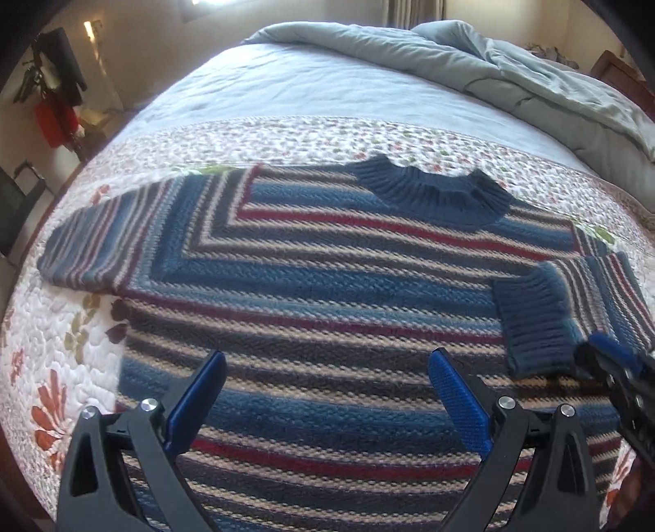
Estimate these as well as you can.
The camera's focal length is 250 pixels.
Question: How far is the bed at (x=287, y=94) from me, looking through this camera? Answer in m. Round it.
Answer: 0.44 m.

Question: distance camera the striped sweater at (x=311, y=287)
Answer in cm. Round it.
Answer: 18 cm.

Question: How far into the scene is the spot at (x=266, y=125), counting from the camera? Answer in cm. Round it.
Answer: 36 cm.

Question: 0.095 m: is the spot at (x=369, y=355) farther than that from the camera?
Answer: Yes.

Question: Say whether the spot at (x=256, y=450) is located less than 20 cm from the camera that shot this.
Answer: Yes.

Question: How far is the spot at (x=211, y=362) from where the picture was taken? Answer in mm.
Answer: 96 mm.

